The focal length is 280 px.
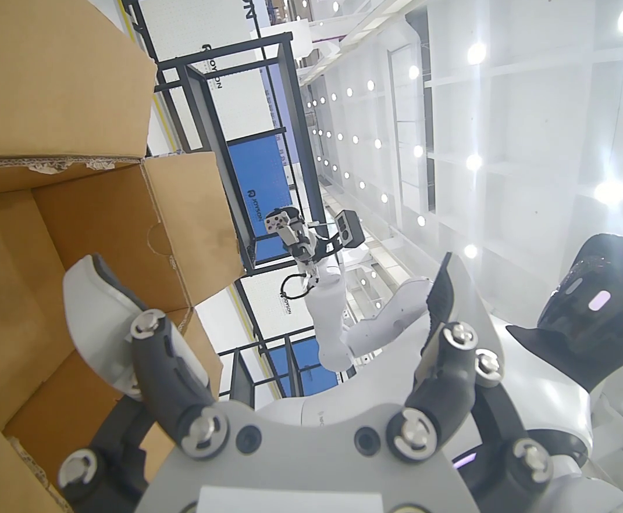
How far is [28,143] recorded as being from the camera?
16.9cm

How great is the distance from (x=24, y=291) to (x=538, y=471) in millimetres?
458

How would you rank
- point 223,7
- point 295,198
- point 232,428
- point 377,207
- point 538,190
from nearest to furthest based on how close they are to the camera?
point 232,428 → point 223,7 → point 295,198 → point 538,190 → point 377,207

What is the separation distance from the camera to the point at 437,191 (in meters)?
6.114

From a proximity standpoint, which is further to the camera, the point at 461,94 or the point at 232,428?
the point at 461,94

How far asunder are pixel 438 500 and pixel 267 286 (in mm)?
3650

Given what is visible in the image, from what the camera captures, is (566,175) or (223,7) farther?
(566,175)

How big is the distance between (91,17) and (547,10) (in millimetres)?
5741

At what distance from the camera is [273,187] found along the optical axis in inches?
121.18

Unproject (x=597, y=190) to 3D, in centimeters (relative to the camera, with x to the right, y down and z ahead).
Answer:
(403.6, -91.7, 365.6)

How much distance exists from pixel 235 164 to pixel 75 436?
2940 millimetres

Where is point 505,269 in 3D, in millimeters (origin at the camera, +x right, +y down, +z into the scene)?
(3597, 241, 5091)

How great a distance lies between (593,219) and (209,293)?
544.0cm

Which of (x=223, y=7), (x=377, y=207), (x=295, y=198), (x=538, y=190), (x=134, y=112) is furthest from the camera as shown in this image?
(x=377, y=207)

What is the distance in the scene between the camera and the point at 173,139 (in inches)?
107.91

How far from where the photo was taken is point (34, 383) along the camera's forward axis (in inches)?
11.35

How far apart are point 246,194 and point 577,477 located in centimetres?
306.8

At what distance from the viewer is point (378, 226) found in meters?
8.070

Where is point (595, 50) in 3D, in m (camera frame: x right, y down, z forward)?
(3.695, -2.658, 3.126)

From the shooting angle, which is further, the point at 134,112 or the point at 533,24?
the point at 533,24

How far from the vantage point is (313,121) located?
838.4 centimetres

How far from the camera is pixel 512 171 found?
177.45 inches

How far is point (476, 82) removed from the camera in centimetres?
465.0
